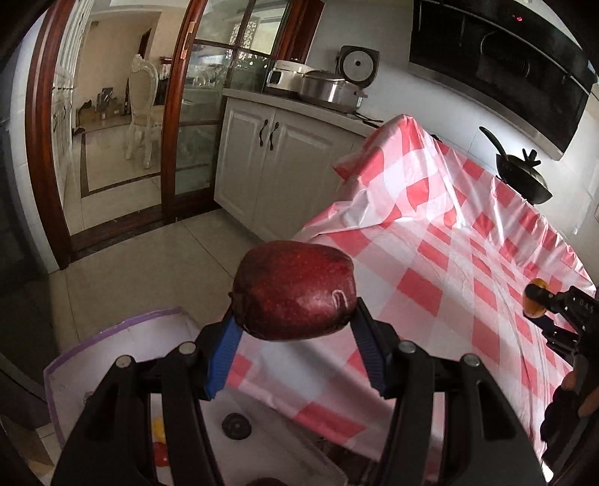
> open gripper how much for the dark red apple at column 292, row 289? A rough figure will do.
60 mm
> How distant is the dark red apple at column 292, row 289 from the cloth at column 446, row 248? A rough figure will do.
363 mm
